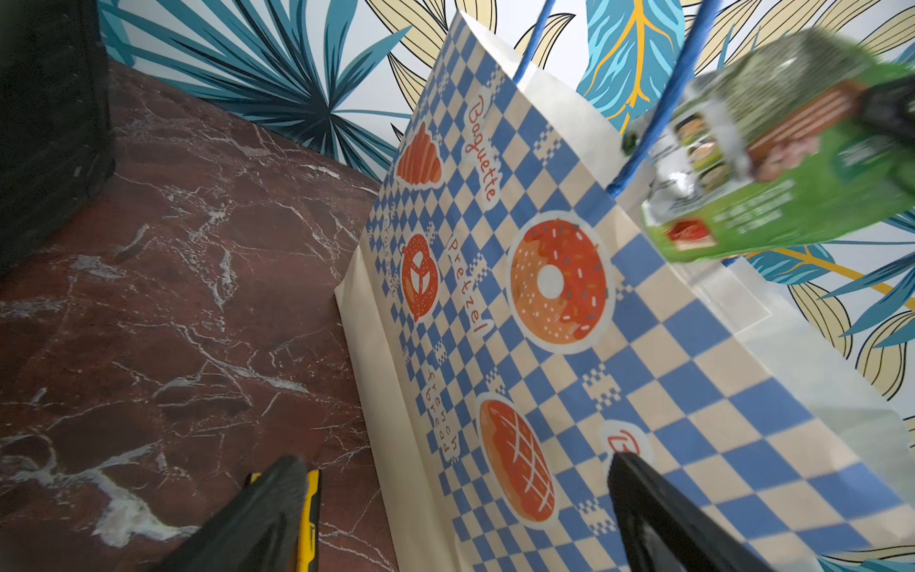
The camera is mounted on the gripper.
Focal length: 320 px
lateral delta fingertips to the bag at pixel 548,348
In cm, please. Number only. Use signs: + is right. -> 3.6
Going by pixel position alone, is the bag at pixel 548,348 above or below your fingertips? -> above
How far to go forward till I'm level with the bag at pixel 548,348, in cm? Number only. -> 4.1
